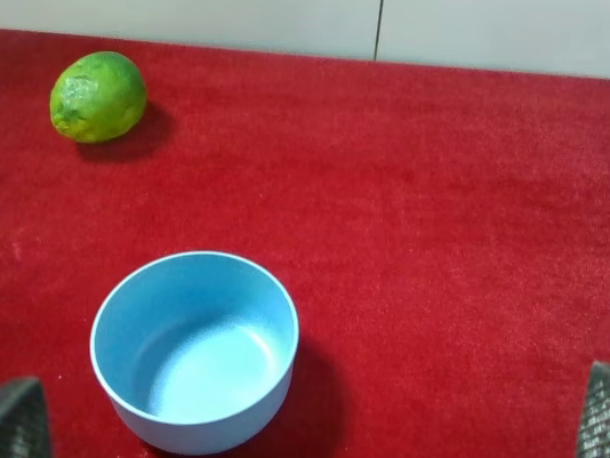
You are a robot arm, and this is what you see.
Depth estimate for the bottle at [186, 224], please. not in this picture
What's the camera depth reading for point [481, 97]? 63.7 cm
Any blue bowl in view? yep
